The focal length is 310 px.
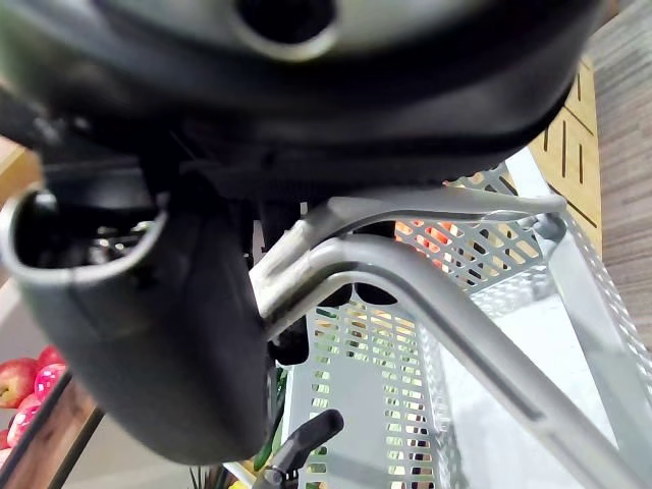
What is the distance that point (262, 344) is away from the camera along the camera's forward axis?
72mm

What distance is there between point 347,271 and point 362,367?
0.859 feet

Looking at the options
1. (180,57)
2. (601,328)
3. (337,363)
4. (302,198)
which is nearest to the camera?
(180,57)

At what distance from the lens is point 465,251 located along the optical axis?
0.965 ft

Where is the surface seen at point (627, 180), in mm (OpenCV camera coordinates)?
(808, -185, 831)

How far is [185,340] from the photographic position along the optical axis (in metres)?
0.048

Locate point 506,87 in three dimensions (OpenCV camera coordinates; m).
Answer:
(0.027, -0.025, 0.048)

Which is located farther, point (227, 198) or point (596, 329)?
point (596, 329)

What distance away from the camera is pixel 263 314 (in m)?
0.074

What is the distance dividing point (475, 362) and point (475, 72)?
0.189 ft

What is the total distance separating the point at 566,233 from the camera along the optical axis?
18.1cm

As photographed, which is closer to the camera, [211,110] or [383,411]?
[211,110]

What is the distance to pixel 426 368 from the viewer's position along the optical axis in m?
0.345

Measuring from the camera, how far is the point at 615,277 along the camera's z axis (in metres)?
0.730

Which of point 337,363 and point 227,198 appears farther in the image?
point 337,363

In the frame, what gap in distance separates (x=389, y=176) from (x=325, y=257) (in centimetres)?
2.3

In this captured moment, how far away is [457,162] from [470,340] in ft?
0.126

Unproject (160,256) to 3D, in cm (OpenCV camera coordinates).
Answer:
(-2.4, 0.1, 4.3)

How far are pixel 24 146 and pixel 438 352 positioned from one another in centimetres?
36.8

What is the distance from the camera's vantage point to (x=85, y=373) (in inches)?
1.83

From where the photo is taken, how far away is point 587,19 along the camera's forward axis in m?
0.044

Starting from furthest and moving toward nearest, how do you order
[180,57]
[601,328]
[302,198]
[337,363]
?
[337,363], [601,328], [302,198], [180,57]
